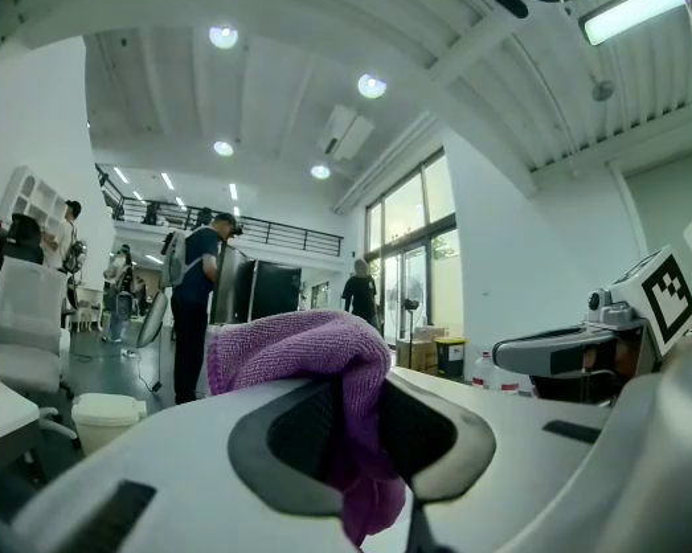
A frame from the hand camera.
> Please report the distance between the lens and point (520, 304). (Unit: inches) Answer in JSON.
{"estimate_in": 79}
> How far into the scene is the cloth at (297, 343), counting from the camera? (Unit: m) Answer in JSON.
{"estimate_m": 0.09}
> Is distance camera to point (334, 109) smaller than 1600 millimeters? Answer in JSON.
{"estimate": false}
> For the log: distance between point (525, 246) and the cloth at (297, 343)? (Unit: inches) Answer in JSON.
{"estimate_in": 119}
